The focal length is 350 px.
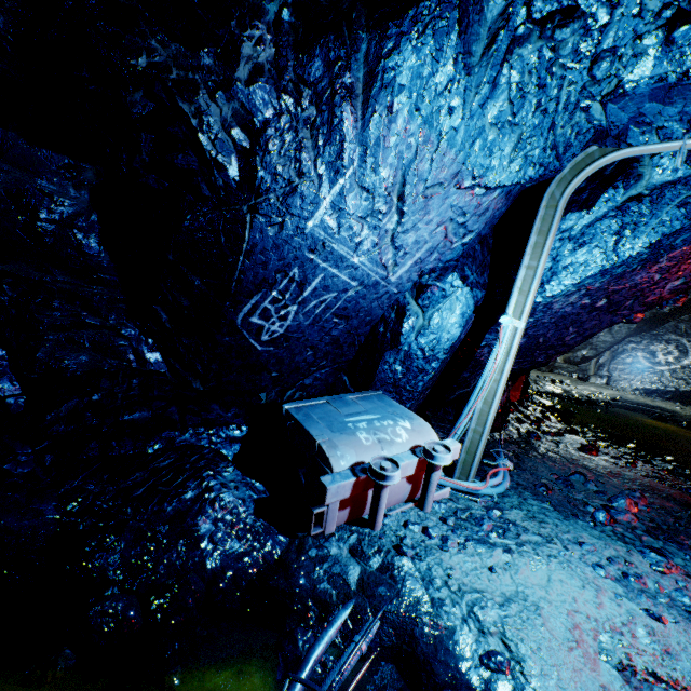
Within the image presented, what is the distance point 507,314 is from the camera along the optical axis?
3.72 m

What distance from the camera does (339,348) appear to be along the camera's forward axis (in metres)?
4.25

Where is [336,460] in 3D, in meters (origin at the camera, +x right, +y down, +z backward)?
(-0.08, 0.97, -2.92)

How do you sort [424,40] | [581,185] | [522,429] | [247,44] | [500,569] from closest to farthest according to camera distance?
[247,44] < [424,40] < [500,569] < [581,185] < [522,429]

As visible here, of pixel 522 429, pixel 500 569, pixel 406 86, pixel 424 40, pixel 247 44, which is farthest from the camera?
pixel 522 429

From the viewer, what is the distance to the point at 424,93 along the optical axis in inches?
98.3

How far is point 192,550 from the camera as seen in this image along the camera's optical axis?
2.32 m

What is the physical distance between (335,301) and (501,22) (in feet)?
8.05

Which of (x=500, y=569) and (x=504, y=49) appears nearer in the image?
(x=504, y=49)

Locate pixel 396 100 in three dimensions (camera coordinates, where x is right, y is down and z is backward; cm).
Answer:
(36, -173, -245)

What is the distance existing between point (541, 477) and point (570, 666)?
114 inches

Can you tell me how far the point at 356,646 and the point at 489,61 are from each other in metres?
3.89

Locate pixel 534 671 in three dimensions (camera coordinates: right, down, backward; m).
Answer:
(1.09, 1.86, -1.98)

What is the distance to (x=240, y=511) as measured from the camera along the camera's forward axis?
2686mm

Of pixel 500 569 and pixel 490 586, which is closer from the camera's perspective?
pixel 490 586

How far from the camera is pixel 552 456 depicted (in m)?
5.62

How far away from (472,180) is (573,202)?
123 cm

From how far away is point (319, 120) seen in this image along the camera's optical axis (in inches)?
94.5

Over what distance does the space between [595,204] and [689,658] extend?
3.59 metres

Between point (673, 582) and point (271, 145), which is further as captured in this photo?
point (673, 582)

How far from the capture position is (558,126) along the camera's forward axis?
2.94 metres

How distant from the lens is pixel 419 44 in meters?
2.23

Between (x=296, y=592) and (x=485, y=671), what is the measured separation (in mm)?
1187
